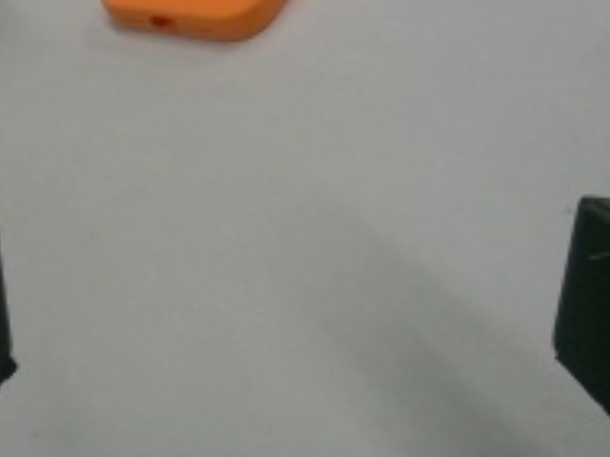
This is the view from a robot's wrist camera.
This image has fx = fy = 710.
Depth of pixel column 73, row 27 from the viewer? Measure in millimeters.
273 mm.

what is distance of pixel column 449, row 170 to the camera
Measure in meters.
0.184 m.

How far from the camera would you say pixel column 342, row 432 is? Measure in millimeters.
153 mm.

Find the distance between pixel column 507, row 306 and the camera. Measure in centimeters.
15.9 cm.

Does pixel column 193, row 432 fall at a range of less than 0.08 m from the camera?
No.

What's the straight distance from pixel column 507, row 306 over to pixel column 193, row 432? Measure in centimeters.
7.7 cm.

